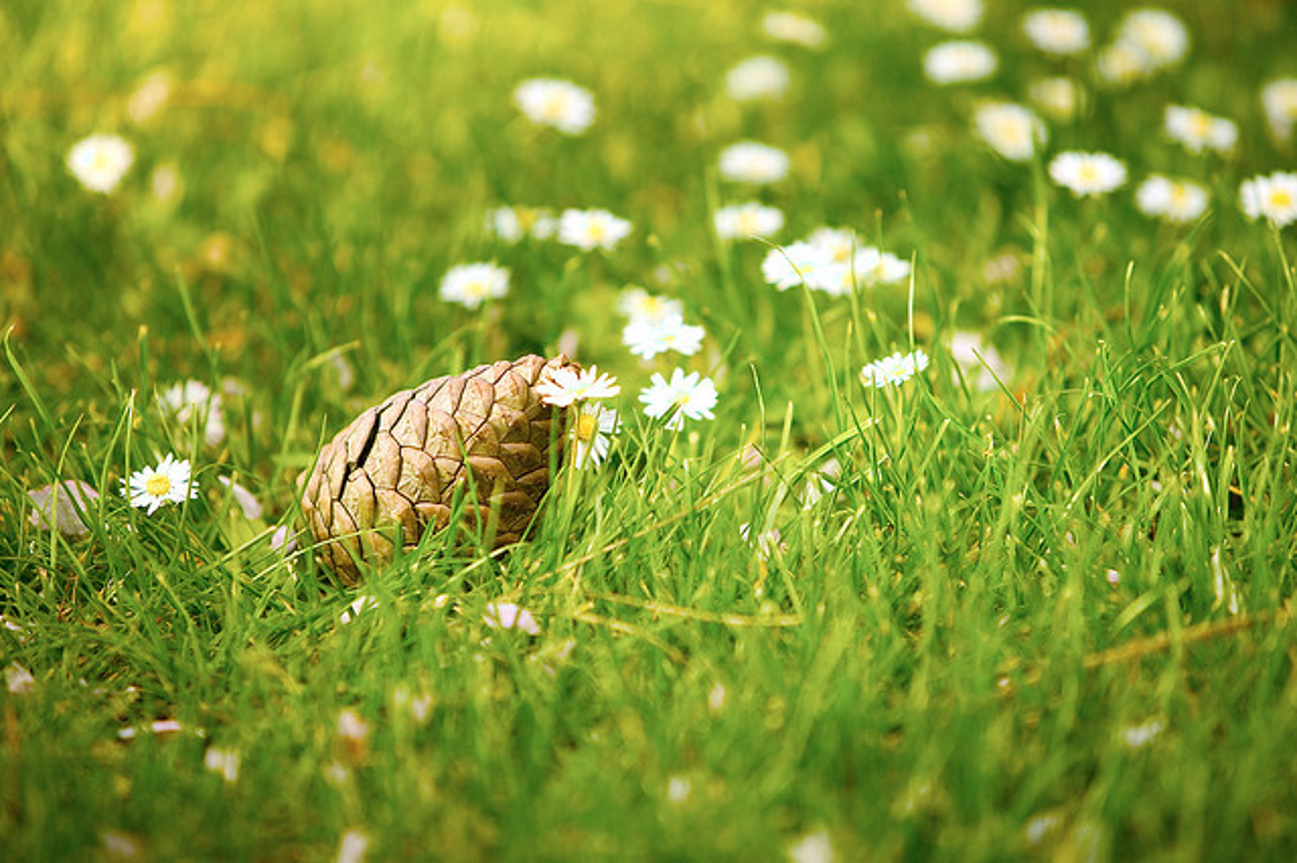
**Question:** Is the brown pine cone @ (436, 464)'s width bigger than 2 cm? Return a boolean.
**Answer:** True

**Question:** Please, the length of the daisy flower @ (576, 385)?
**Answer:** 2.1 cm

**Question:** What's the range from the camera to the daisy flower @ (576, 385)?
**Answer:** 44.4 cm

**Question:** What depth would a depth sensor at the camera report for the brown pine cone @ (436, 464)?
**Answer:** 44.5 cm

